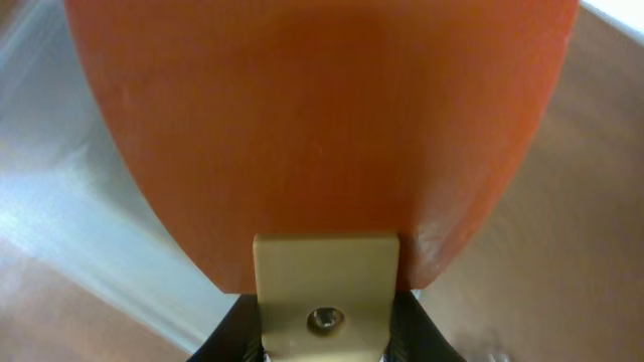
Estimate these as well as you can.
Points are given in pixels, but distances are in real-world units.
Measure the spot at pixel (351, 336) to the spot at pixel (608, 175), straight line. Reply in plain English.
roughly 409 millimetres
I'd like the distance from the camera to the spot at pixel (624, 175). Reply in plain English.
Close to 347 millimetres.
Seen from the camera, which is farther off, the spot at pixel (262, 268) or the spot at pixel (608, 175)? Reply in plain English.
The spot at pixel (608, 175) is farther.
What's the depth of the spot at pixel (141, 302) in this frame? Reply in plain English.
It's 342 millimetres away.
